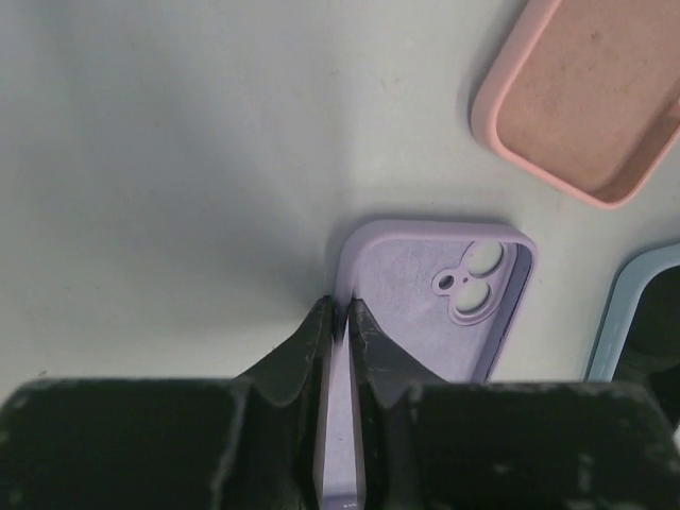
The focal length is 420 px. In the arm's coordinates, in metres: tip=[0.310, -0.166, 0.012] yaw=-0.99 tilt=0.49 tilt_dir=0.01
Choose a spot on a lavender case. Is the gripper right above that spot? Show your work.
Lavender case: pixel (419, 273)
Spot straight below the gripper: (337, 304)
Gap right in the picture ≈ 0.031 m
Gap up in the picture ≈ 0.009 m
Picture right, in the arm's axes = (cos(yaw), sin(yaw)) = (cos(-0.99), sin(-0.99)) = (0.549, -0.836)
Picture up, in the arm's axes = (-sin(yaw), cos(yaw)) = (0.836, 0.549)
Move = gap right · picture right + gap up · picture up = 0.031 · (0.549, -0.836) + 0.009 · (0.836, 0.549) = (0.025, -0.021) m
Goal = tip + move = (0.310, -0.166) + (0.025, -0.021) = (0.335, -0.187) m
Length of the move = √(0.025² + (-0.021)²) = 0.033 m
Lined up (within 0.02 m)? 0.033 ≥ 0.02, so no
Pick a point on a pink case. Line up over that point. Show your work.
Pink case: pixel (577, 105)
Spot straight below the gripper: (337, 304)
Gap right in the picture ≈ 0.082 m
Gap up in the picture ≈ 0.066 m
Picture right, in the arm's axes = (cos(yaw), sin(yaw)) = (cos(-0.99), sin(-0.99)) = (0.549, -0.836)
Picture up, in the arm's axes = (-sin(yaw), cos(yaw)) = (0.836, 0.549)
Move = gap right · picture right + gap up · picture up = 0.082 · (0.549, -0.836) + 0.066 · (0.836, 0.549) = (0.100, -0.032) m
Goal = tip + move = (0.310, -0.166) + (0.100, -0.032) = (0.410, -0.198) m
Length of the move = √(0.100² + (-0.032)²) = 0.105 m
Already lined up (within 0.02 m)? 0.105 ≥ 0.02, so no
